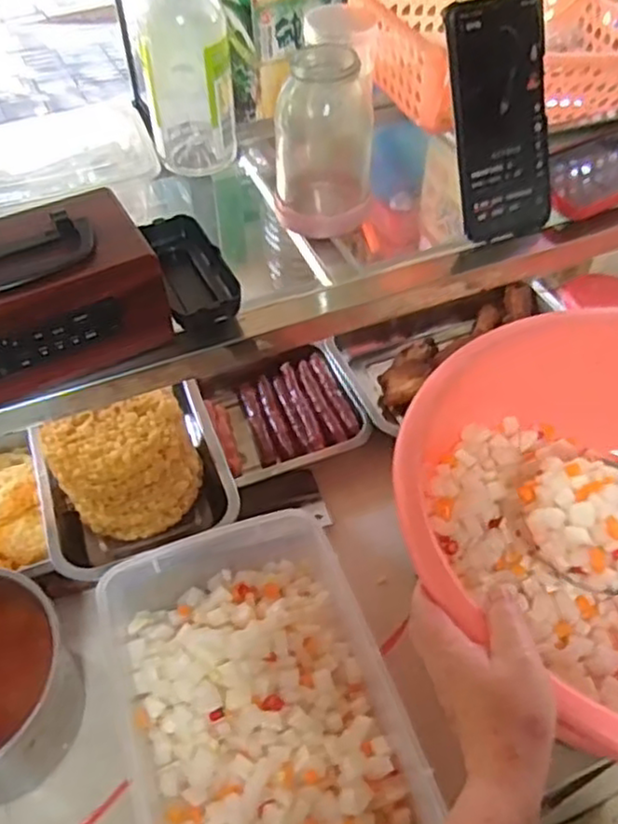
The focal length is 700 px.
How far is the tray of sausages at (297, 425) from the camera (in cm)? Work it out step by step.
Edge pixels: (218, 436), (353, 389)
True size ≈ 17.5 cm
Size in the image = √((353 - 218)² + (436 - 389)²) = 143 px
Depth = focal length · true size / size in the image = 700 · 17.5 / 143 = 85.7 cm
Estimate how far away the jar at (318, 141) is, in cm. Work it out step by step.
Edge pixels: (323, 43), (323, 239)
True size ≈ 14.8 cm
Size in the image = 239 - 43 = 196 px
Depth = focal length · true size / size in the image = 700 · 14.8 / 196 = 52.9 cm
